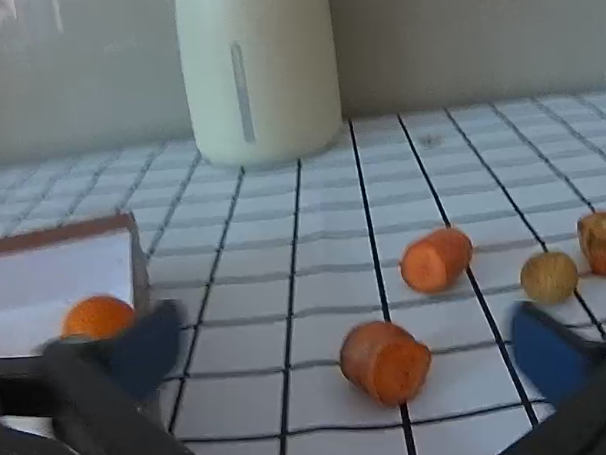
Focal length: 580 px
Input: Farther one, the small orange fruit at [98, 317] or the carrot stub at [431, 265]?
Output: carrot stub
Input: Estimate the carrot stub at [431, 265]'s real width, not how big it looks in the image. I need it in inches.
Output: 1.1
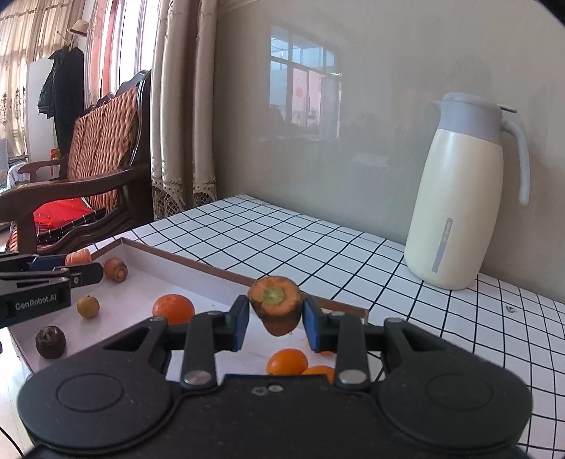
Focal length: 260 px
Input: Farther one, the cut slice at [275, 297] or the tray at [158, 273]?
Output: tray
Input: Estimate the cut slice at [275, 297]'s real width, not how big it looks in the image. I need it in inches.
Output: 1.0
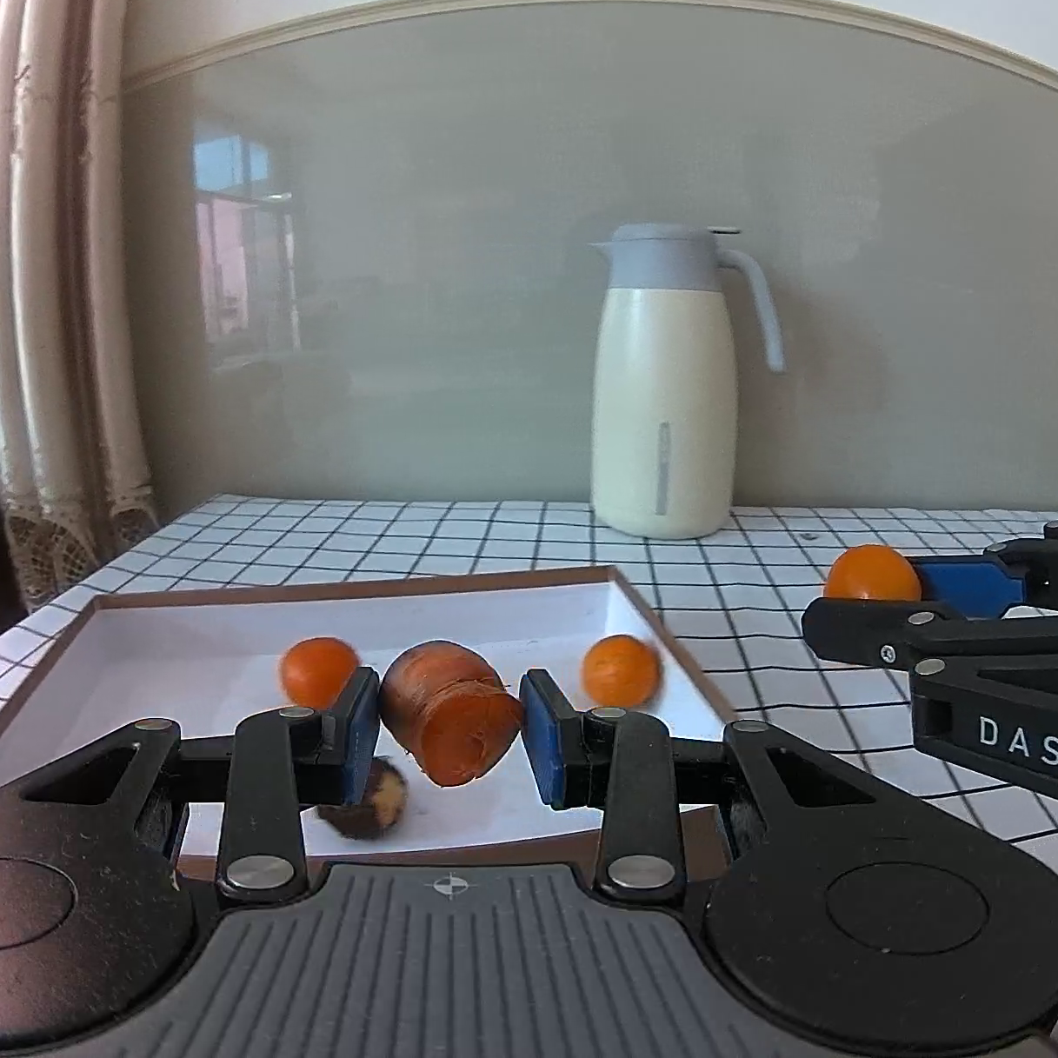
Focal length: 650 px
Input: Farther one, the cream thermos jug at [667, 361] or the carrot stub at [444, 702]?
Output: cream thermos jug
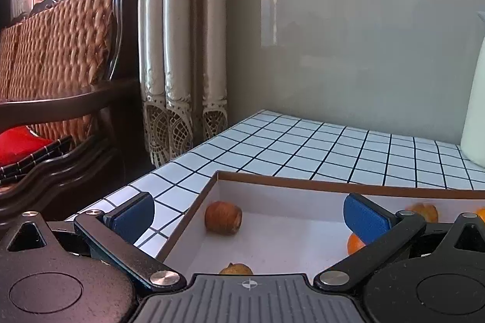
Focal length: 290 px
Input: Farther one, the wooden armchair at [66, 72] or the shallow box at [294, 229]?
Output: wooden armchair
